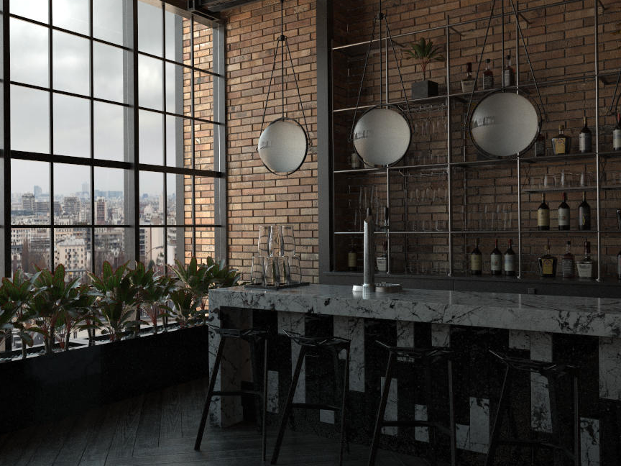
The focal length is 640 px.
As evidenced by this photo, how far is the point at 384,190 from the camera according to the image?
6079 millimetres

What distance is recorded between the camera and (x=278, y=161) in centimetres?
415

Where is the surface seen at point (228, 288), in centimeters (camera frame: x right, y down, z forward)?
(-55, 37, 425)

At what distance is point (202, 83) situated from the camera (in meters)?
6.43

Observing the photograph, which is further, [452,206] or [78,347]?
[452,206]

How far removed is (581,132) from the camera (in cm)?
492

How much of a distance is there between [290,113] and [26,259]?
277 centimetres

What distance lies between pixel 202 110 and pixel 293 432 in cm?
359

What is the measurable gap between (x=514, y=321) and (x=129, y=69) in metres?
4.05

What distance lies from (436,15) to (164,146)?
278cm

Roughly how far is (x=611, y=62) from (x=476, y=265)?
189 cm

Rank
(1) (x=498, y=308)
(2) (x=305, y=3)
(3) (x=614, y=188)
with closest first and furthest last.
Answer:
(1) (x=498, y=308)
(3) (x=614, y=188)
(2) (x=305, y=3)

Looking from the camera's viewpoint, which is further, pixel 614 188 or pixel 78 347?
pixel 614 188

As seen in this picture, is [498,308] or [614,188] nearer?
[498,308]

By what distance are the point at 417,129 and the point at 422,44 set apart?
0.75 meters

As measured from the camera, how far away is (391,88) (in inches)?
237

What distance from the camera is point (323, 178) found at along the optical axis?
5961 millimetres

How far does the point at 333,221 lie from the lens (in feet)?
19.6

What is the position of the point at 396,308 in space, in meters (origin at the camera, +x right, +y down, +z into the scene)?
(0.46, 0.40, 3.45)

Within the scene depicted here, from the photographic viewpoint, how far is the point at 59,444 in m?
3.84

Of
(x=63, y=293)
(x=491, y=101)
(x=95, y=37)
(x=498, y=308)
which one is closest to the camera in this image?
(x=498, y=308)

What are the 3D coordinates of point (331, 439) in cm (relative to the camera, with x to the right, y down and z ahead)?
(13, 127, 393)

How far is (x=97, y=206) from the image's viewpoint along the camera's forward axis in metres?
5.33
